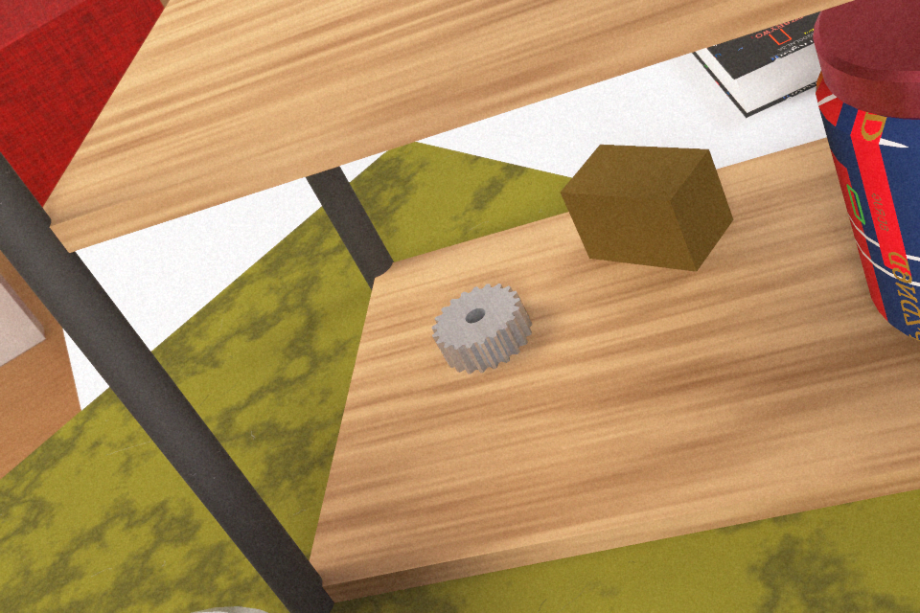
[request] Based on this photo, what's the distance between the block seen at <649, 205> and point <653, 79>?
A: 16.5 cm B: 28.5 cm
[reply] A: 16.5 cm
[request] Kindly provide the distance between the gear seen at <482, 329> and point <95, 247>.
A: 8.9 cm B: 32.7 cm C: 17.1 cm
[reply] B: 32.7 cm
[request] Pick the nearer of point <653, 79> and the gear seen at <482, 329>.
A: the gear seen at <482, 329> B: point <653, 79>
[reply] A: the gear seen at <482, 329>
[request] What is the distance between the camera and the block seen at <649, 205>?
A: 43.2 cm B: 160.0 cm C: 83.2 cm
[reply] A: 43.2 cm
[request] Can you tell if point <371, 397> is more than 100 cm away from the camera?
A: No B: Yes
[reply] A: No
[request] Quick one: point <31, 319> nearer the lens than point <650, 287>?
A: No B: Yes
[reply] A: No
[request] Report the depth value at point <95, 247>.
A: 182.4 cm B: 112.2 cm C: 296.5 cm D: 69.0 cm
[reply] D: 69.0 cm
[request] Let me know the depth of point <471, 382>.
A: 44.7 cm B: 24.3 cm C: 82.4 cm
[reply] A: 44.7 cm
